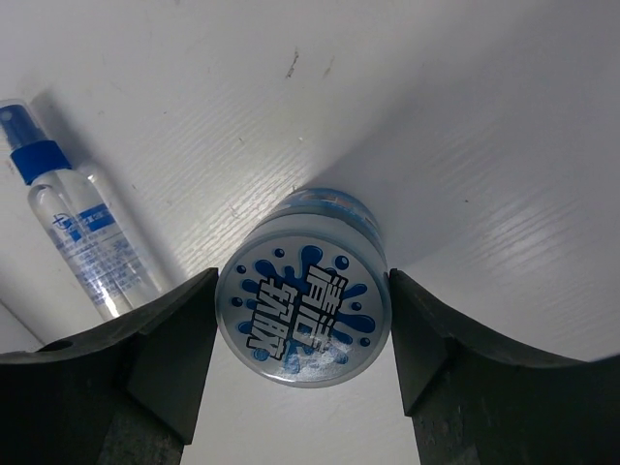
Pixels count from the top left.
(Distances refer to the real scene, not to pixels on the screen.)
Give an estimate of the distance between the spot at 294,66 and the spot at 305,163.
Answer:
0.046 meters.
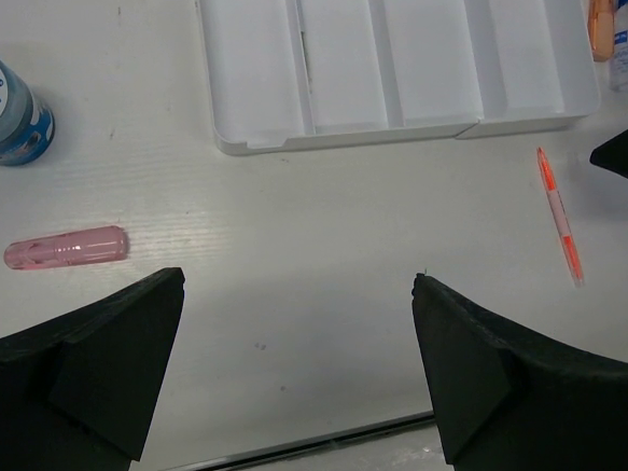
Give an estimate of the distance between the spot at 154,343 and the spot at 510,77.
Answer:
0.432 meters.
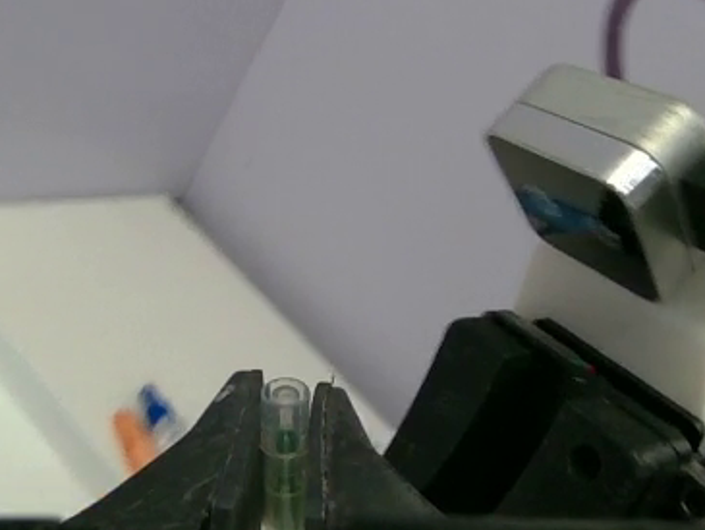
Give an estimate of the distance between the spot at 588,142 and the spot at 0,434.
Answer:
0.510 meters.
